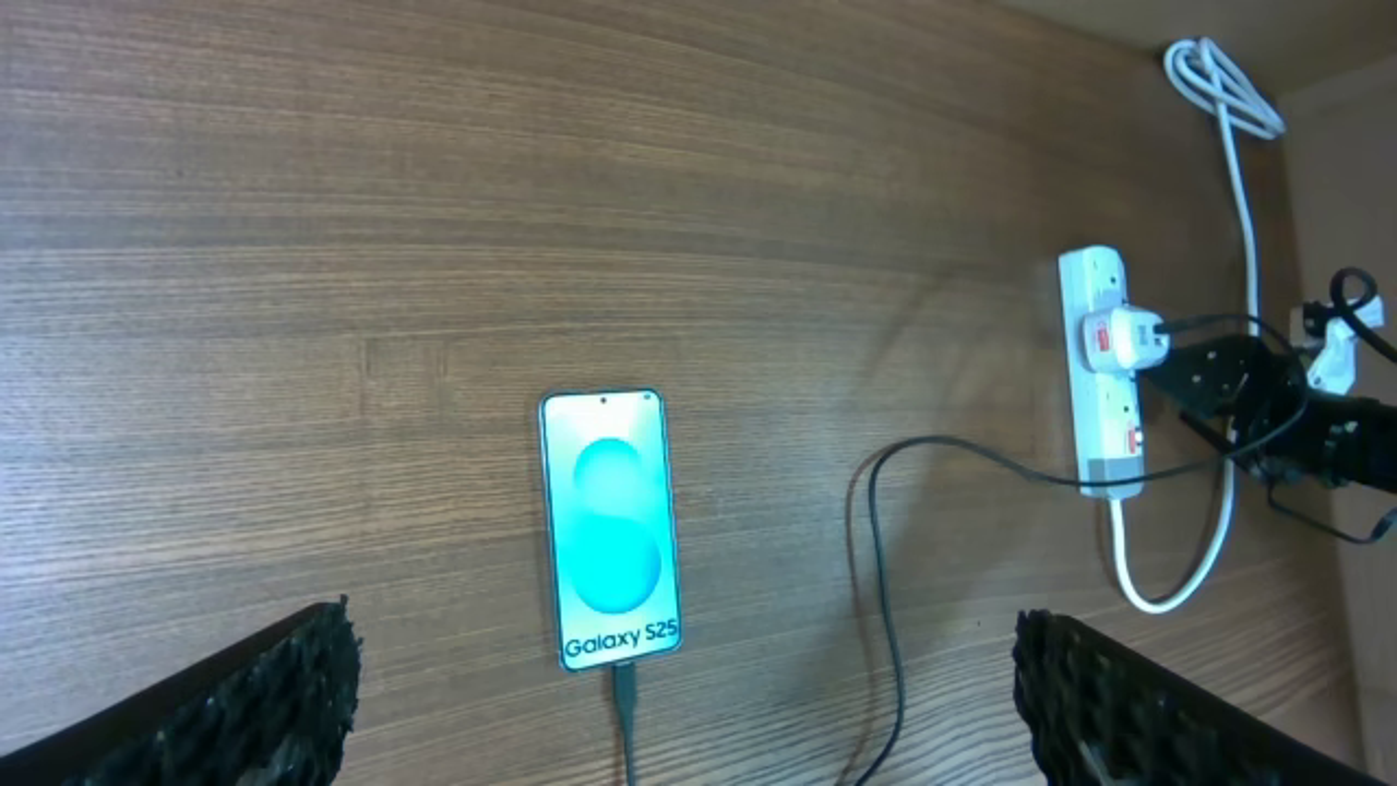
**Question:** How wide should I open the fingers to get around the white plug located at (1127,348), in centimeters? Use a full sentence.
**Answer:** To grasp the white plug located at (1127,348), the gripper must open about 6.4cm.

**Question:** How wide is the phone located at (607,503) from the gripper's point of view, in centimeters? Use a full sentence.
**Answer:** A grasp on the phone located at (607,503) requires a jaw opening of about 6.9cm.

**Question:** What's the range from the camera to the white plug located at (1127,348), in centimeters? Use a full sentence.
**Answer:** Relative to the camera, the white plug located at (1127,348) sits at a depth of 53.5cm.

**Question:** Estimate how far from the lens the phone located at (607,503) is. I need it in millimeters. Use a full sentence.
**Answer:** Looking through the camera, the phone located at (607,503) is about 383mm away.

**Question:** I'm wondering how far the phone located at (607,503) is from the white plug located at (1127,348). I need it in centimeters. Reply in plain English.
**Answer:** Straight-line distance, the white plug located at (1127,348) to the phone located at (607,503): 41.6cm.

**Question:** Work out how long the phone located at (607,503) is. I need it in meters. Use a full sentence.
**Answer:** In the real world, the longest dimension of the phone located at (607,503) is about 0.143m.

